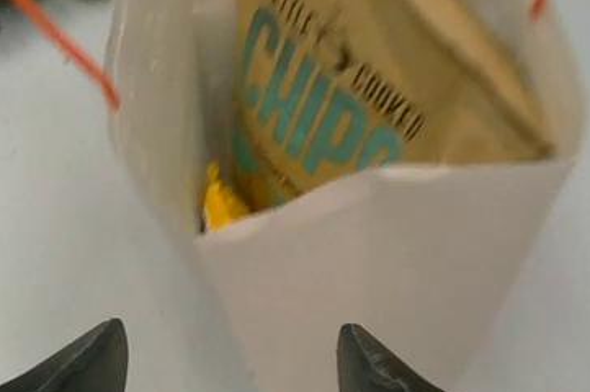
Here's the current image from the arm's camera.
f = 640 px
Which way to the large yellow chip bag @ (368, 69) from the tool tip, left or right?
right
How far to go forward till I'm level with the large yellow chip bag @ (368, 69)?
approx. 142 mm
